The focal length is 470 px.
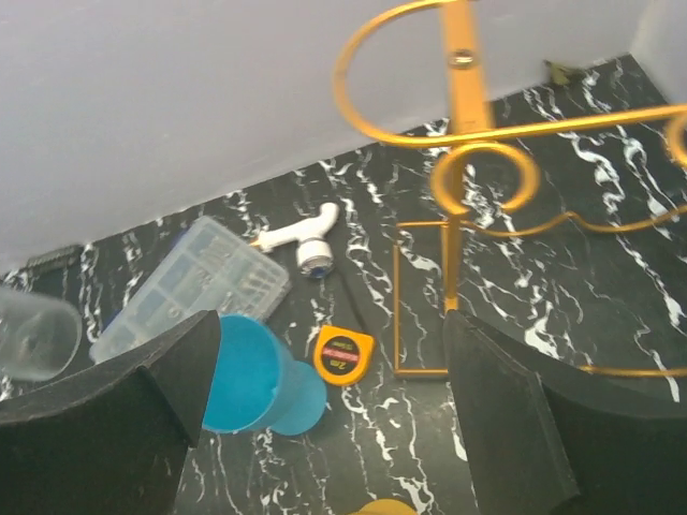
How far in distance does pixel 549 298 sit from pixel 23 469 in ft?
1.578

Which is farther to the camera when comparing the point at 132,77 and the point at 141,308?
the point at 141,308

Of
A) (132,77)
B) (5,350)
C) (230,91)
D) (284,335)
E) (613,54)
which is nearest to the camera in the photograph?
(5,350)

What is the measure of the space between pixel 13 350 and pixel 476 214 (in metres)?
0.449

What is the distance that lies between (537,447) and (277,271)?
435mm

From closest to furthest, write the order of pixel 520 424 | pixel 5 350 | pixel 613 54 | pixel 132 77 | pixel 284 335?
pixel 520 424, pixel 5 350, pixel 132 77, pixel 284 335, pixel 613 54

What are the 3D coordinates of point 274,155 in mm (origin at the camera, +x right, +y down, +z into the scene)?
(-85, -125, 567)

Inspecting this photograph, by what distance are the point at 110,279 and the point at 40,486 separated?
580 millimetres

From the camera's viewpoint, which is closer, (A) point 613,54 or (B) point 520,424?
(B) point 520,424

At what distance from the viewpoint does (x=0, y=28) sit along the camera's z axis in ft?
1.172

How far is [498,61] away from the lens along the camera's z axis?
535 mm

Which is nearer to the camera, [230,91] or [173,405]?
[173,405]

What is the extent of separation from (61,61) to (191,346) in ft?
1.279

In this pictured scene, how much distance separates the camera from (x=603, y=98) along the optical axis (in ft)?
1.787

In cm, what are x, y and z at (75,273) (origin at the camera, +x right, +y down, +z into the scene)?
(-35.0, 2.0, 59.9)

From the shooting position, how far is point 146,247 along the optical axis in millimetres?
593

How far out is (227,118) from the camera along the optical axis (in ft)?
1.639

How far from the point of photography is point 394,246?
524mm

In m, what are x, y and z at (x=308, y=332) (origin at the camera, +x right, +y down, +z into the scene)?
(-0.038, 0.081, 0.507)

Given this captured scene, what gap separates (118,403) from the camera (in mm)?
84

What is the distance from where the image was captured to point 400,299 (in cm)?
50.1

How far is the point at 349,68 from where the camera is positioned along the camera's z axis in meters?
0.486

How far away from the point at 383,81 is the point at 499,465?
0.480m
